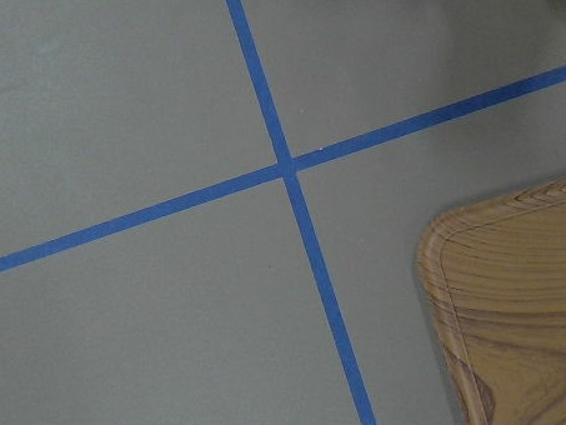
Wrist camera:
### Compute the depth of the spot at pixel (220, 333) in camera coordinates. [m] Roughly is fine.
0.42 m

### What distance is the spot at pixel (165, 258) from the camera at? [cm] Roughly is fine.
42 cm

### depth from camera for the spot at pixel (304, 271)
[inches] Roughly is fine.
16 in

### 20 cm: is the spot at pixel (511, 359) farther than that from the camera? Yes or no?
Yes

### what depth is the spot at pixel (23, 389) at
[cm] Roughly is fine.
44 cm

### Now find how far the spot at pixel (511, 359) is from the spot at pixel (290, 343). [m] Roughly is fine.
0.15 m

